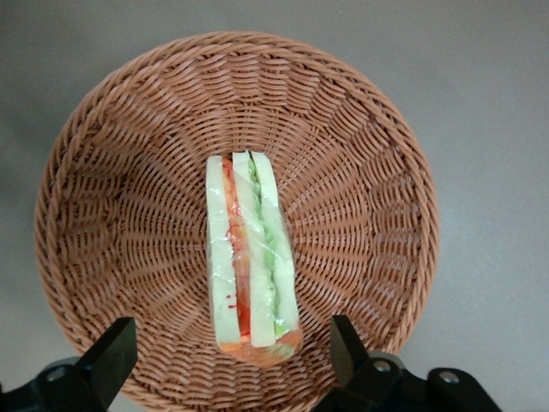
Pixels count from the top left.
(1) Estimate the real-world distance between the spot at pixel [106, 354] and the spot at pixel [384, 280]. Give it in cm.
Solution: 21.5 centimetres.
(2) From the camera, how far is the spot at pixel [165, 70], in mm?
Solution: 230 millimetres.
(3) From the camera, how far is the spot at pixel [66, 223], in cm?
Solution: 24.2 centimetres.
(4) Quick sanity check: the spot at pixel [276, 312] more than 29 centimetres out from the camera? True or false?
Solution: False.
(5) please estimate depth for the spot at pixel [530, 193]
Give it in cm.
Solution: 29.6 centimetres.
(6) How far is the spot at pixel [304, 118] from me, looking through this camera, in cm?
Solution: 27.3 centimetres.
